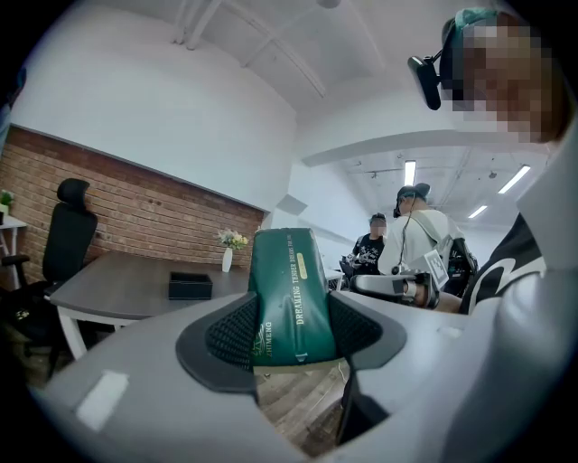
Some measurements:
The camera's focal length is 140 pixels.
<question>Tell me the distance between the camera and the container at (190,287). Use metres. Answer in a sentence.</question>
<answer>The image puts the container at (190,287) at a depth of 0.51 m.</answer>
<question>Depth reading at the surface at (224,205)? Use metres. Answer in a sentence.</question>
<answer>The camera is separated from the surface at (224,205) by 1.24 m.</answer>
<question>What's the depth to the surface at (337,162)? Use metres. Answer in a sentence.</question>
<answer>The image puts the surface at (337,162) at a depth of 2.73 m.</answer>
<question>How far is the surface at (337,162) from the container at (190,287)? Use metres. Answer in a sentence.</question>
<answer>The distance separating the surface at (337,162) and the container at (190,287) is roughly 3.18 m.</answer>
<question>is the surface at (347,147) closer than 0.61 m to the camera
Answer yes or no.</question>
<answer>No.</answer>
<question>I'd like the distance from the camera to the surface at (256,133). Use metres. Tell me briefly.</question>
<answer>The depth of the surface at (256,133) is 1.27 m.</answer>
